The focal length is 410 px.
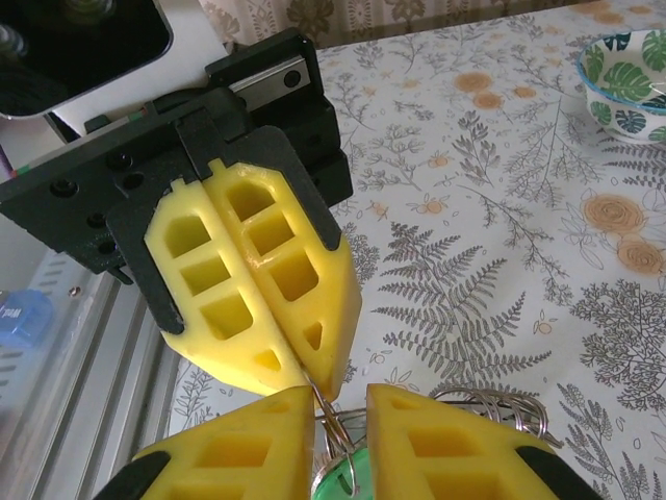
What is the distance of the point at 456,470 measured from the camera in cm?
5.8

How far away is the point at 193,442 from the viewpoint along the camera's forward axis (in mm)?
66

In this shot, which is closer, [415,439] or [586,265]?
[415,439]

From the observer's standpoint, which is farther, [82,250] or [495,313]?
[495,313]

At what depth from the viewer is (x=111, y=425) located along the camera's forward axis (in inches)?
10.17

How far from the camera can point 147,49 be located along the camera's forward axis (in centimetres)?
10.4

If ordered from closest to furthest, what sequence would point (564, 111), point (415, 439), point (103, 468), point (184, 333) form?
point (415, 439)
point (184, 333)
point (103, 468)
point (564, 111)

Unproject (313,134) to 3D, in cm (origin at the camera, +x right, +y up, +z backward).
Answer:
(-0.8, 4.2, -14.8)

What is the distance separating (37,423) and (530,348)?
0.320 metres

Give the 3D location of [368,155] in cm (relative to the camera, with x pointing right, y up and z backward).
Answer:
(3.1, 8.9, -38.7)

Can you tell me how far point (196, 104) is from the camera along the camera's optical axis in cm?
11.8

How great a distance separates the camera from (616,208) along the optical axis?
30.1cm

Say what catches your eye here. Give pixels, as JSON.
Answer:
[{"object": "keyring", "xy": [489, 400]}, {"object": "green key", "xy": [343, 481]}]

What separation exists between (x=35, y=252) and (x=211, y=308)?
0.371 m

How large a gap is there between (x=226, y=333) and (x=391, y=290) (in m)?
0.194

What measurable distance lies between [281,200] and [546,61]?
45.8 cm

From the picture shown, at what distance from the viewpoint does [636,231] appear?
285mm

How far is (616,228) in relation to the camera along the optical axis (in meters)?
0.290
